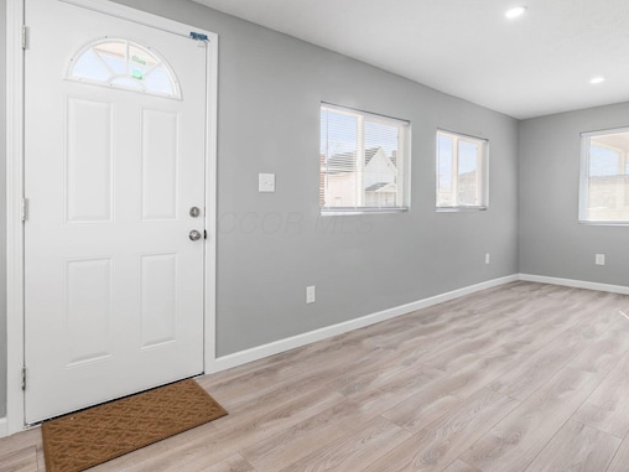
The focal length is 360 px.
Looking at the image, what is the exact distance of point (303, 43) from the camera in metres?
2.86

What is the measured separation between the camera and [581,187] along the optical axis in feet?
17.1

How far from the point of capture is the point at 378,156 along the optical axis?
3.63 metres

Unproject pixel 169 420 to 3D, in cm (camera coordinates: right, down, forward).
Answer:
(-79, 99, 192)

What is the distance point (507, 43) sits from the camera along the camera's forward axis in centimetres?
300

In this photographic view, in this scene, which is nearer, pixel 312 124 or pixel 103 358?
pixel 103 358

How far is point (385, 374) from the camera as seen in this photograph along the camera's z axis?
2.53 meters

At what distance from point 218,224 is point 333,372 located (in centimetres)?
130

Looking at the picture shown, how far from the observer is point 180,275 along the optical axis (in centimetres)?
230

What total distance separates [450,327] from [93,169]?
321 cm

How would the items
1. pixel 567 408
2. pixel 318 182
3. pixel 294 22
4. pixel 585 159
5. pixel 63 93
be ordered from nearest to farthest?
1. pixel 63 93
2. pixel 567 408
3. pixel 294 22
4. pixel 318 182
5. pixel 585 159

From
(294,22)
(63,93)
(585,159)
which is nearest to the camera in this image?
(63,93)

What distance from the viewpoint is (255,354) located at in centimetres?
269

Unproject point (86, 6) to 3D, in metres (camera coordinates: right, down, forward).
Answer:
(-1.27, -1.27, 1.86)

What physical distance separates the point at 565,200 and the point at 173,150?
5449 millimetres

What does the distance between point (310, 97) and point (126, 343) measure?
7.40ft

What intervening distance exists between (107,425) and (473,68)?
13.4 ft

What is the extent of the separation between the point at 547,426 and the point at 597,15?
2.70 m

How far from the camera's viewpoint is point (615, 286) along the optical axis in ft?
16.4

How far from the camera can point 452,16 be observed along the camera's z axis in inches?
100

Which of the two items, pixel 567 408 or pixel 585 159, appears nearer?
pixel 567 408

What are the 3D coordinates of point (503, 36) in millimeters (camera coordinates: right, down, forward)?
(1487, -1589, 2870)

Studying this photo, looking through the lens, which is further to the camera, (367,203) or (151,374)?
(367,203)
